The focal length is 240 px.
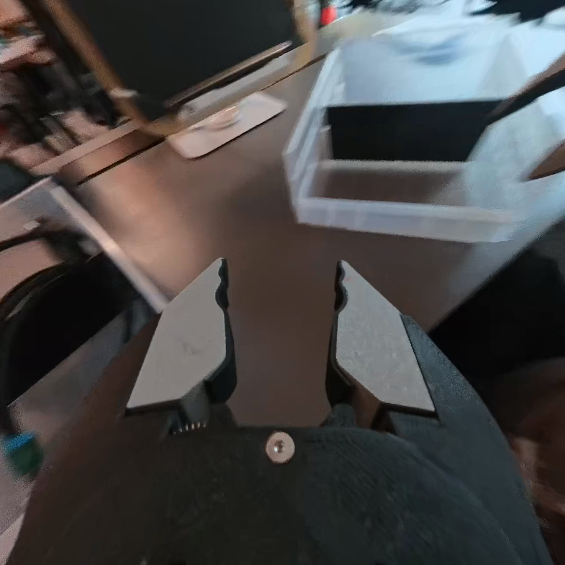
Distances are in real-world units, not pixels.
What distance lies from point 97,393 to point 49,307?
0.27 metres

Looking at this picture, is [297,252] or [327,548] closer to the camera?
[327,548]

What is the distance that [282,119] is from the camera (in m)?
0.46

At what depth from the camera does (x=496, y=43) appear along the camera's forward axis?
31.4 centimetres

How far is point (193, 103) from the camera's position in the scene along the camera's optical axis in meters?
0.34

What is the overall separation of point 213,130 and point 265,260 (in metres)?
0.35

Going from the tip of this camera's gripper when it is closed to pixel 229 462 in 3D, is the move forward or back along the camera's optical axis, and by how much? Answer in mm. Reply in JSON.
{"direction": "back", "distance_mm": 104}

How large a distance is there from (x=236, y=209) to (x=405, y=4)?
4.23 metres

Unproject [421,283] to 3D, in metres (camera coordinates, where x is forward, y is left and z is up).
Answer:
(0.244, -0.143, -0.001)

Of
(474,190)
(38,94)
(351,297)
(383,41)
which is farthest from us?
(38,94)

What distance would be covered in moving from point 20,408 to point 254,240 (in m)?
0.31

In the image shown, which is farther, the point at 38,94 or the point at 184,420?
the point at 38,94

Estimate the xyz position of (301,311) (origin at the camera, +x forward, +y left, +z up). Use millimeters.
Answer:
(251, -20, -30)

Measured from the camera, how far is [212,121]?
0.48 metres

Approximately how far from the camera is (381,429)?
6.2 centimetres

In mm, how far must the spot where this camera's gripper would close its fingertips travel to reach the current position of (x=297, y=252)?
142

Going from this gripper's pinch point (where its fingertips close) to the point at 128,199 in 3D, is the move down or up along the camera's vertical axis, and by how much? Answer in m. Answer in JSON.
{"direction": "up", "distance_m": 0.127}

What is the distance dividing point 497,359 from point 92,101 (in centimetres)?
206.5

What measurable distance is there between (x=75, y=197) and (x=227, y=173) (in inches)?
11.19

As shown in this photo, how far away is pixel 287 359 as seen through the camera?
227mm

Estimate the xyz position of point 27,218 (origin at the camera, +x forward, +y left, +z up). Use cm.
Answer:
(28.9, 31.0, 7.8)

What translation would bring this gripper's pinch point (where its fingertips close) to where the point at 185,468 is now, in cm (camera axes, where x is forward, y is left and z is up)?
(-10.5, 1.9, -5.2)

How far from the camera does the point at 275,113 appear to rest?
1.543ft

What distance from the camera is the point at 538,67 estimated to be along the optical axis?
403 millimetres

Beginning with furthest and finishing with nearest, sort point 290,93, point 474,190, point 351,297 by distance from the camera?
point 290,93 > point 474,190 > point 351,297

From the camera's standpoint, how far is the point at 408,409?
61 mm
